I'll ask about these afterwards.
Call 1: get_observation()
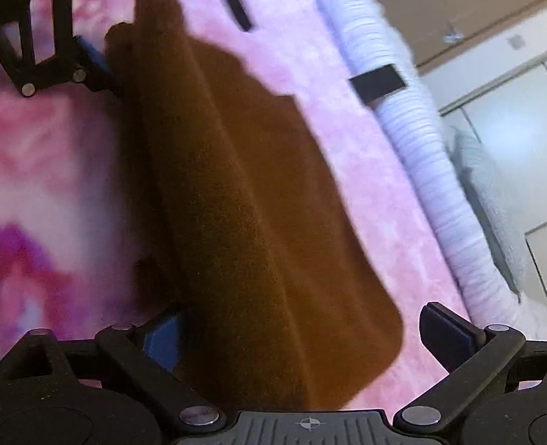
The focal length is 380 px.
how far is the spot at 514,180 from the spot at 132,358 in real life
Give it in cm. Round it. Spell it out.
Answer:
two hundred twenty-two centimetres
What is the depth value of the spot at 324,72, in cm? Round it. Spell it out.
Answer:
sixty-two centimetres
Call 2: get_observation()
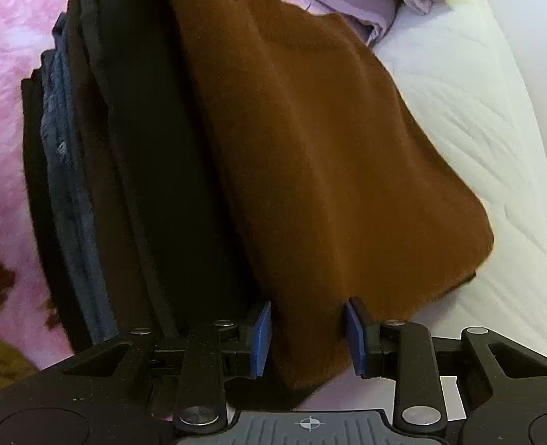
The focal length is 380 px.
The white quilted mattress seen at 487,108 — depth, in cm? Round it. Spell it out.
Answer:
forty-six centimetres
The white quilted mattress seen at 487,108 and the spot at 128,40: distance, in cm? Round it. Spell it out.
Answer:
forty-eight centimetres
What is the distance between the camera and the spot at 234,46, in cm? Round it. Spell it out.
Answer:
fifteen centimetres
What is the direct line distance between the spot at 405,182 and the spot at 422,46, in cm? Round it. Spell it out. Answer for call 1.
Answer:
one hundred fifty-nine centimetres
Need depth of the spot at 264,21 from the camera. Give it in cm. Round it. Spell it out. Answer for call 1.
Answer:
forty-nine centimetres
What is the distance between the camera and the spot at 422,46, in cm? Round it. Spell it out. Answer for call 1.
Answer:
one hundred ninety-one centimetres
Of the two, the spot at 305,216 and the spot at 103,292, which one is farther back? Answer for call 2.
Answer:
the spot at 103,292
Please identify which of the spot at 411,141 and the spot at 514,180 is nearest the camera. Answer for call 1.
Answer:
the spot at 411,141
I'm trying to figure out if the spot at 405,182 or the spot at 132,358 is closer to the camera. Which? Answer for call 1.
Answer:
the spot at 132,358
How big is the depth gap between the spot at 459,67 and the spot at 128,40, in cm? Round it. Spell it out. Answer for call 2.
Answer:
thirty-three centimetres
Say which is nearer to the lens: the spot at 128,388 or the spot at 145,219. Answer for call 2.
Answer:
the spot at 128,388
